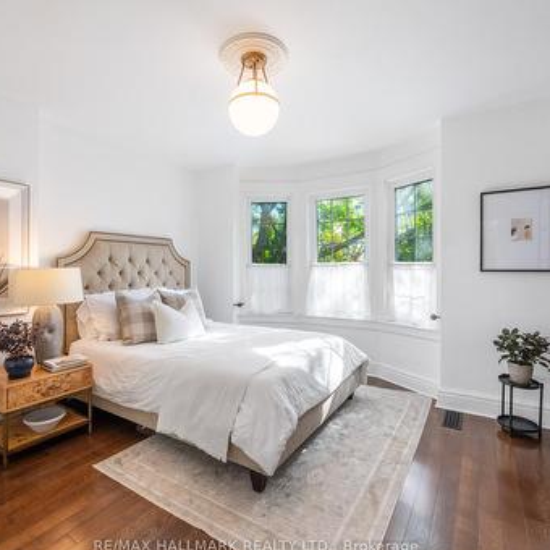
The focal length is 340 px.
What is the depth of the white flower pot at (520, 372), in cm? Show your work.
Edge pixels: (508, 373), (533, 373)
Actual span ~ 18.4 cm
Apparent span = 533 - 508 = 25 px
Distance from the camera = focal length * actual span / apparent span = 340 * 18.4 / 25 = 250.2 cm
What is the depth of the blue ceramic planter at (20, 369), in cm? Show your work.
Edge pixels: (3, 364), (34, 364)
Actual span ~ 19.9 cm
Apparent span = 34 - 3 = 31 px
Distance from the camera = focal length * actual span / apparent span = 340 * 19.9 / 31 = 218.3 cm
